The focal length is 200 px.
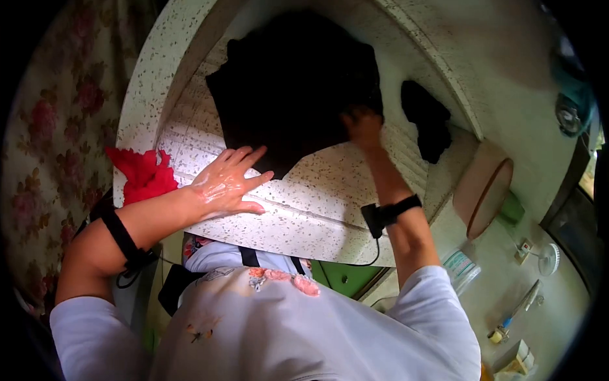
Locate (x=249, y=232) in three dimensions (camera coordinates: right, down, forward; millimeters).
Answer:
(-106, 81, 373)

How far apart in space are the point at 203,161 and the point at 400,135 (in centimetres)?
56.0

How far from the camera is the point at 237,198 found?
0.304 m

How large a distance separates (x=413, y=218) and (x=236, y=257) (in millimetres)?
351

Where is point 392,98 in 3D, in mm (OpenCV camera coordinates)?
(275, -291, 538)

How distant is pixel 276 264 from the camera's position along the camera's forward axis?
426 mm

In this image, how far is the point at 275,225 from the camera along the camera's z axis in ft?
1.254

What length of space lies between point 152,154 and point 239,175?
151 millimetres

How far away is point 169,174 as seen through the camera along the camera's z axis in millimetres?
260

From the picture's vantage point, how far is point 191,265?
353 millimetres

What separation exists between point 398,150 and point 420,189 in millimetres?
185

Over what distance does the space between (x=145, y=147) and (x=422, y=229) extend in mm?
461

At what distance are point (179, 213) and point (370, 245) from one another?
458mm

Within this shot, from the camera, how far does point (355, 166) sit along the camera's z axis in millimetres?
475

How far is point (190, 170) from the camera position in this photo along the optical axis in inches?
12.04

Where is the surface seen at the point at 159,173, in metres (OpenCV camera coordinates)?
(-0.220, -0.027, 0.244)

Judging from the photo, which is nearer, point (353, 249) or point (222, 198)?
point (222, 198)

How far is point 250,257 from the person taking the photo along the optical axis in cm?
38.8

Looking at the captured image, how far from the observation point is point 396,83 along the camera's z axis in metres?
0.511

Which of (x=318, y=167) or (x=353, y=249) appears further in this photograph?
(x=353, y=249)

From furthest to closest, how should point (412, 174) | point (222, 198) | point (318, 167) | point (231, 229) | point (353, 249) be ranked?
point (412, 174)
point (353, 249)
point (318, 167)
point (231, 229)
point (222, 198)

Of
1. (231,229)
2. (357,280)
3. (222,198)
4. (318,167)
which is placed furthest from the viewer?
(357,280)

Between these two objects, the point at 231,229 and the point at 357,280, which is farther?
the point at 357,280
